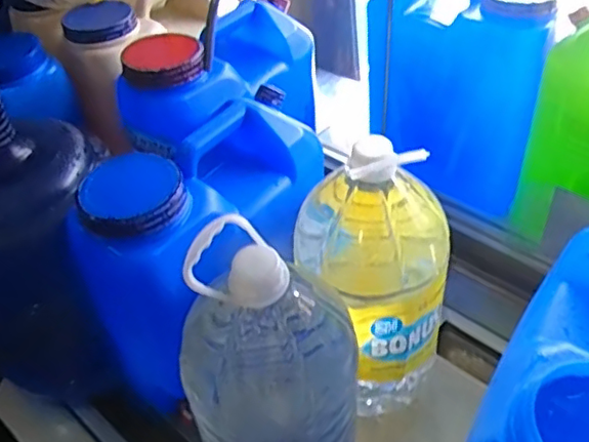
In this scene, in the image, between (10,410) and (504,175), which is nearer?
(10,410)

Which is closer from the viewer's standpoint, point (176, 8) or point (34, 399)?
point (34, 399)

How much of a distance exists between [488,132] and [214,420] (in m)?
0.74

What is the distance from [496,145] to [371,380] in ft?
1.78

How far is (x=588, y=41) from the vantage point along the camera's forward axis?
908 millimetres

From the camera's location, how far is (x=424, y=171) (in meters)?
1.22

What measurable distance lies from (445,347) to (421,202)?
371 millimetres

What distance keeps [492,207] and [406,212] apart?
1.737 feet

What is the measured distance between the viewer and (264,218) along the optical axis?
0.79 m

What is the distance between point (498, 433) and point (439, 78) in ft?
2.51

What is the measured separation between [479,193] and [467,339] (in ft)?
0.98

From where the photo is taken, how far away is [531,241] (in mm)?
1064

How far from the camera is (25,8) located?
1117mm

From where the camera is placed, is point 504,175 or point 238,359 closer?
point 238,359

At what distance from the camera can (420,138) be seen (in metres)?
1.20

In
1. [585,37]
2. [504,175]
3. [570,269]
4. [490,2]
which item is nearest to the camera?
[570,269]

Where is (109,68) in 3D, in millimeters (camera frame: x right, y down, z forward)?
(-338, -279, 1092)

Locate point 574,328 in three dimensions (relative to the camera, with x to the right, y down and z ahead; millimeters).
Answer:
(262, 100, 579)

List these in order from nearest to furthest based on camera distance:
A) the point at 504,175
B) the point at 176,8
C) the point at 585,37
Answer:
the point at 585,37, the point at 504,175, the point at 176,8

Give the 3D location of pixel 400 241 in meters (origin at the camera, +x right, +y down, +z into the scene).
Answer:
(0.126, 0.024, 0.732)

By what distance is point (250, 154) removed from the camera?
0.81m

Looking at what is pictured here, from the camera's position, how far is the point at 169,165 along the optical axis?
70.6 cm

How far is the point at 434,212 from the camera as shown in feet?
2.56
